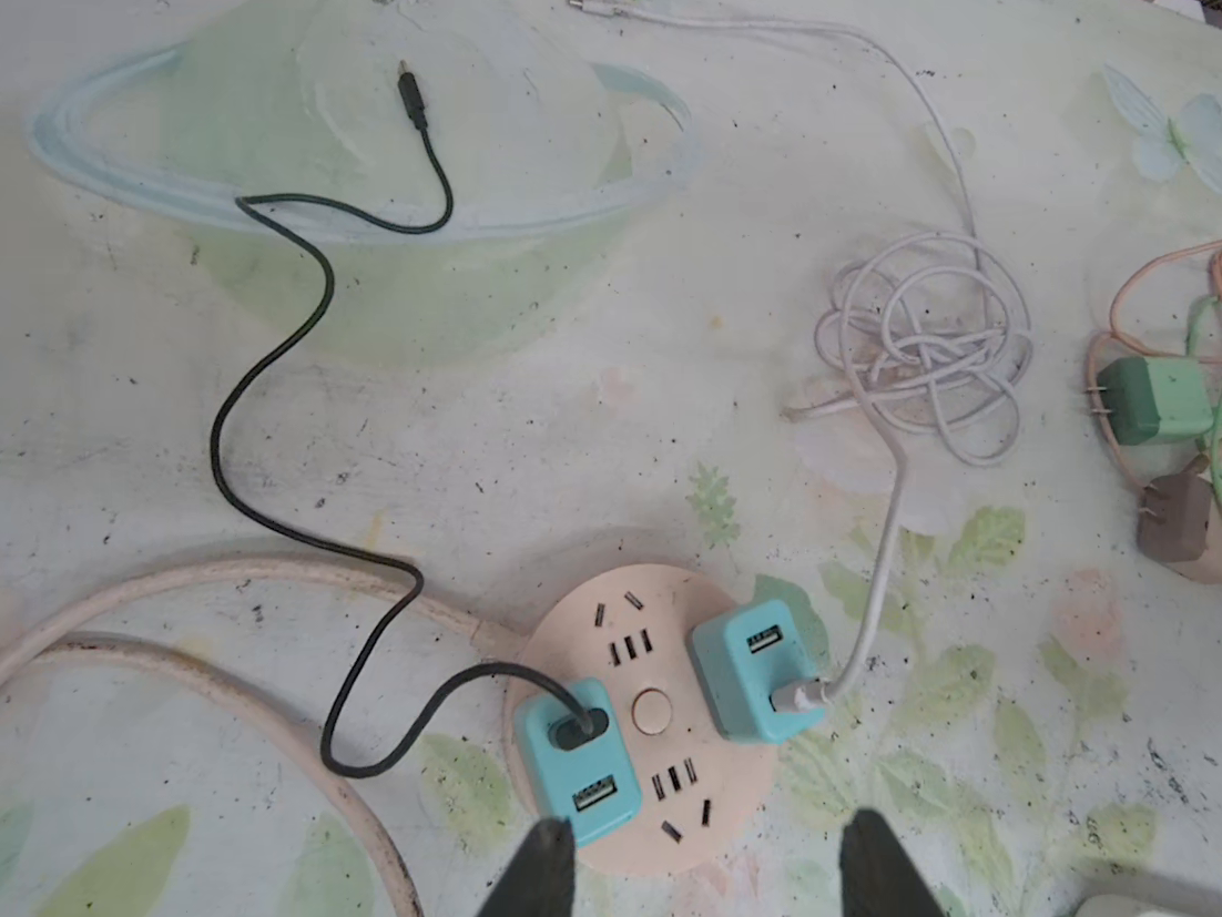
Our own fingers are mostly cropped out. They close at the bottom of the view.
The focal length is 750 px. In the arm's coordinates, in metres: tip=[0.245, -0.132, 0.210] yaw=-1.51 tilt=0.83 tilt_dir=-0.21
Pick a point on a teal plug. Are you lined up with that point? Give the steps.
Teal plug: at (750, 651)
Spot straight below the gripper: (589, 776)
Offset right in the picture ≈ 0.050 m
Offset up in the picture ≈ 0.034 m
Picture right, in the arm's axes = (cos(yaw), sin(yaw)) = (cos(-1.51), sin(-1.51)) = (0.061, -0.998)
Picture up, in the arm's axes = (-sin(yaw), cos(yaw)) = (0.998, 0.061)
Move = offset right * picture right + offset up * picture up = 0.050 * (0.061, -0.998) + 0.034 * (0.998, 0.061) = (0.037, -0.048) m
Goal = tip + move = (0.245, -0.132) + (0.037, -0.048) = (0.282, -0.180) m
Distance to move = sqrt(0.037^2 + (-0.048)^2) = 0.061 m
Lined up (within 0.02 m)? 0.061 >= 0.02, so no
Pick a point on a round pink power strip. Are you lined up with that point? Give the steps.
Round pink power strip: at (623, 619)
Spot straight below the gripper: (589, 776)
Offset right in the picture ≈ 0.016 m
Offset up in the picture ≈ 0.047 m
Picture right, in the arm's axes = (cos(yaw), sin(yaw)) = (cos(-1.51), sin(-1.51)) = (0.061, -0.998)
Picture up, in the arm's axes = (-sin(yaw), cos(yaw)) = (0.998, 0.061)
Move = offset right * picture right + offset up * picture up = 0.016 * (0.061, -0.998) + 0.047 * (0.998, 0.061) = (0.048, -0.013) m
Goal = tip + move = (0.245, -0.132) + (0.048, -0.013) = (0.293, -0.145) m
Distance to move = sqrt(0.048^2 + (-0.013)^2) = 0.050 m
Lined up (within 0.02 m)? 0.050 >= 0.02, so no
